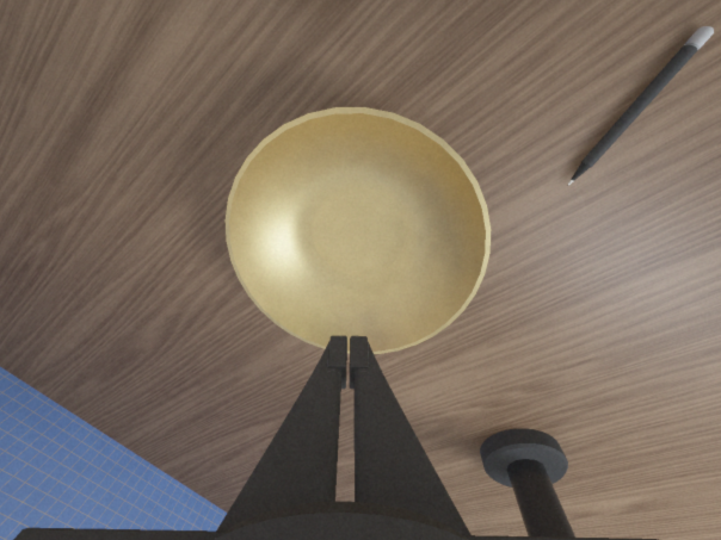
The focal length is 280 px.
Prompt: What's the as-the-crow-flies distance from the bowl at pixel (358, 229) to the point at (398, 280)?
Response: ~5.7 cm

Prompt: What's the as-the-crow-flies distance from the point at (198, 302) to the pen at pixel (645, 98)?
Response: ~38.7 cm

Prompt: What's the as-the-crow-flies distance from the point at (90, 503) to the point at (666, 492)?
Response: ~76.8 cm

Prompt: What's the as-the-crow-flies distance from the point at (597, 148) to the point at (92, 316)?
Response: ~50.5 cm

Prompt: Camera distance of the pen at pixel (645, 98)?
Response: ~17.3 cm

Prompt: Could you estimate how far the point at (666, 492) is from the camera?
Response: ~35.7 cm

